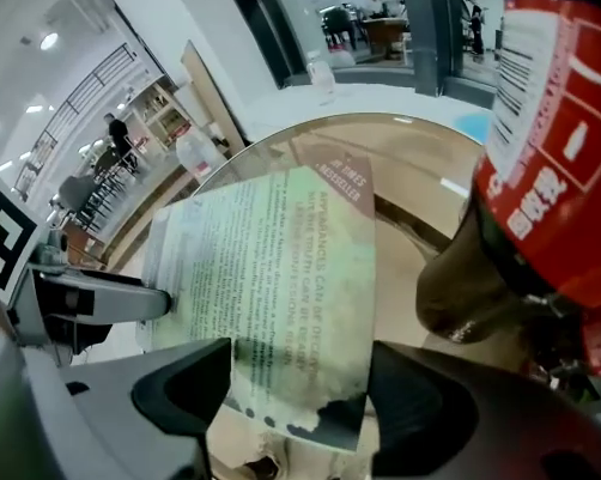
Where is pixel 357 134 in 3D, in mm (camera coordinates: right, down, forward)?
(120, -223, 347)

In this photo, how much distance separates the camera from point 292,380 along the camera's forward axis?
7.1 centimetres

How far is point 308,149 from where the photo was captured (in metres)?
0.424

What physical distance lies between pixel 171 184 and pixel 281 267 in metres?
2.056

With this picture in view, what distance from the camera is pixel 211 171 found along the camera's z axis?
1201 mm

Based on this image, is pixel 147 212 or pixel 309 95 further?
pixel 147 212

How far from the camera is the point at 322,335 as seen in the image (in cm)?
7.3

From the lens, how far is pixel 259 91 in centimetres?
91.9

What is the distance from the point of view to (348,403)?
0.198 ft

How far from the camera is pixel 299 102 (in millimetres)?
726

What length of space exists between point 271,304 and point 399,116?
15.19 inches

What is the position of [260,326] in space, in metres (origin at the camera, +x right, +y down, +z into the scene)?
(-0.021, 0.044, 0.085)

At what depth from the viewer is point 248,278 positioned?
0.094 metres

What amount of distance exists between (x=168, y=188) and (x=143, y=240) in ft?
1.899

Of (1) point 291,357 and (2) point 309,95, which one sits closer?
(1) point 291,357

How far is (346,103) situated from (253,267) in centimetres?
68.8

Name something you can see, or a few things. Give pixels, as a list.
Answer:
- red-labelled cola bottle (571, 180)
